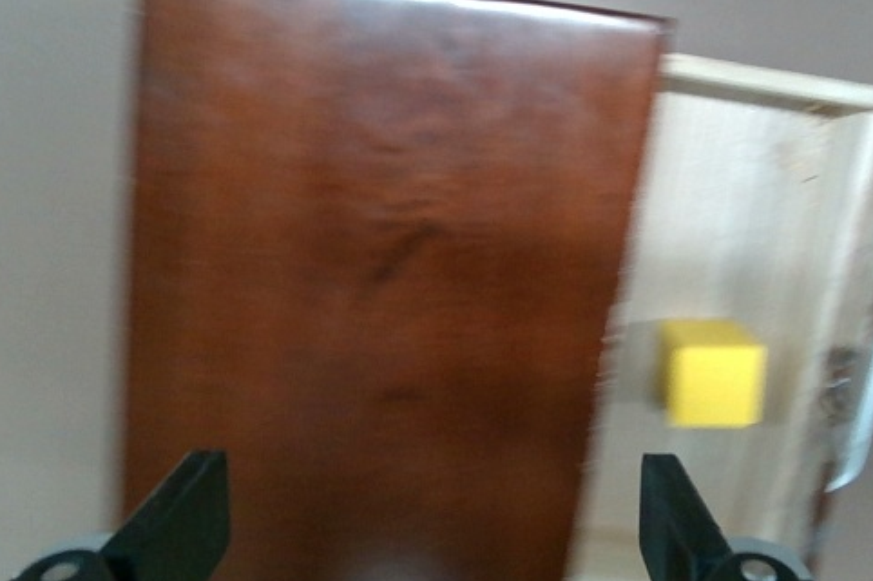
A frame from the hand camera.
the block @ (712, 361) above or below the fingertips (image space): above
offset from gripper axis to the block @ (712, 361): right by 14.3 centimetres and down by 4.6 centimetres
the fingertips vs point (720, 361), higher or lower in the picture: lower
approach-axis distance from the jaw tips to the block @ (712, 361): 23.2 centimetres
